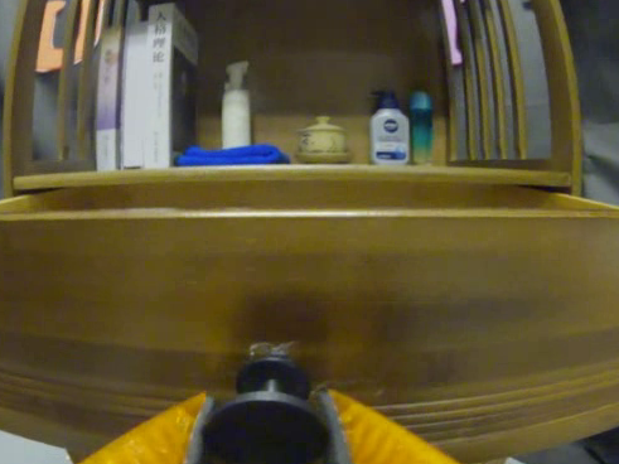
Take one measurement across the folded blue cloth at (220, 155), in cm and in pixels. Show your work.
Real size ≈ 13.8 cm
Edges: (178, 157), (283, 153)
Size in the image = √((283 - 178)² + (157 - 153)²) = 105 px
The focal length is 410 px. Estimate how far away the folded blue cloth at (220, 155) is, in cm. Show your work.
Distance = focal length × real size / size in the image = 410 × 13.8 / 105 = 53.9 cm
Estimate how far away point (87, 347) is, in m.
0.144
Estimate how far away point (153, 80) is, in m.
0.475
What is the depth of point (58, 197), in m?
0.347
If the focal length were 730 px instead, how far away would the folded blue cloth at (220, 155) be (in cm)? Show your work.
Distance = focal length × real size / size in the image = 730 × 13.8 / 105 = 95.9 cm
